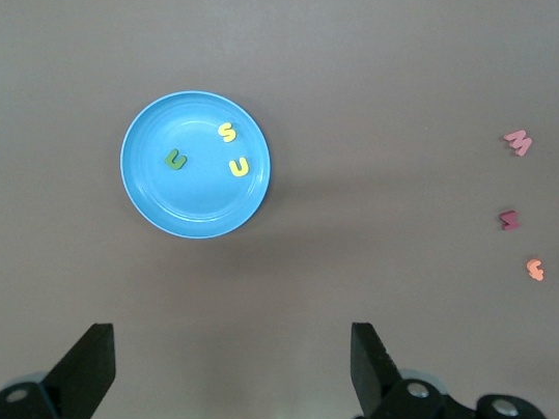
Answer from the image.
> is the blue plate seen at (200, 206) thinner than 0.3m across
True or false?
true
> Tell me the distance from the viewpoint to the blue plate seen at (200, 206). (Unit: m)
approx. 0.556m
